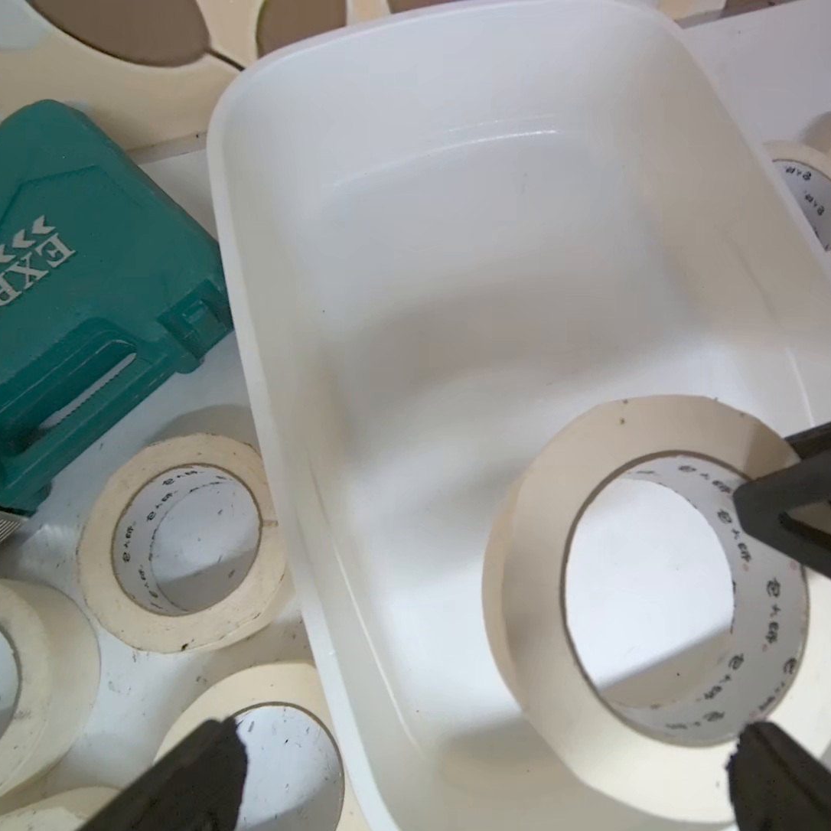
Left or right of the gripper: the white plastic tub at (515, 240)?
right
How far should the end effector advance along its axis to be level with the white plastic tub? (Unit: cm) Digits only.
35.8
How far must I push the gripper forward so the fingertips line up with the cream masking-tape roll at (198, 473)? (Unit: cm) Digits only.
20.9
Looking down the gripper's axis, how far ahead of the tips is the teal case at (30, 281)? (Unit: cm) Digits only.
25.4
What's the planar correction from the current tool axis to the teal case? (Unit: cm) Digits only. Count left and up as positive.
(27.3, 3.8)
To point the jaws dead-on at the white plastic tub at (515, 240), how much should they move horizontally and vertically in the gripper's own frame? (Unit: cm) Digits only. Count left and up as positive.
(-2.0, 4.9)
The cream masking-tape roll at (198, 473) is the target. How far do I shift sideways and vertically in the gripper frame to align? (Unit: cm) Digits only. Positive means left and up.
(17.5, -5.9)
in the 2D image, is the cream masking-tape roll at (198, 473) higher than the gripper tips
yes
